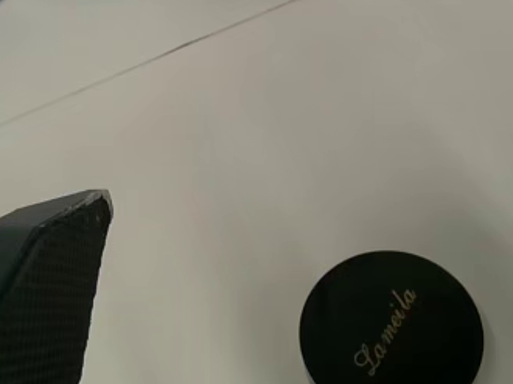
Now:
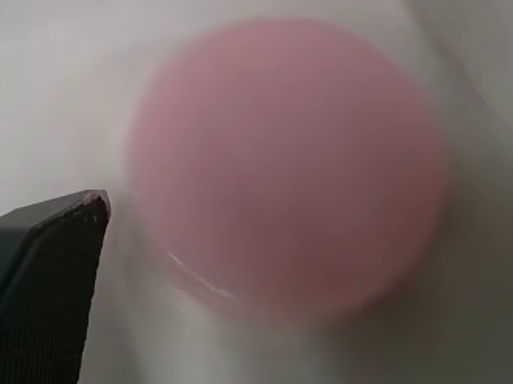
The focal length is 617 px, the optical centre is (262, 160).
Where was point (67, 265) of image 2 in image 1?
on the gripper
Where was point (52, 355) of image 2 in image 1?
on the gripper
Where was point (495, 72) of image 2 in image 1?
out of view
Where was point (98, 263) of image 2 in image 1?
on the gripper
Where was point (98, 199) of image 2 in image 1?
on the gripper
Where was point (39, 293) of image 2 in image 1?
on the gripper
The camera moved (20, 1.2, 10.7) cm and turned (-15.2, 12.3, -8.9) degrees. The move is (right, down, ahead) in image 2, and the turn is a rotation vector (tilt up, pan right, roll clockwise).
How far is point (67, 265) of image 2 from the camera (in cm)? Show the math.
Match in image 1: it moves with the camera, so can't triangulate
Depth ≈ 8.2 cm
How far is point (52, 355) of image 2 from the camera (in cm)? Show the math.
Match in image 1: it moves with the camera, so can't triangulate
Depth ≈ 7.6 cm
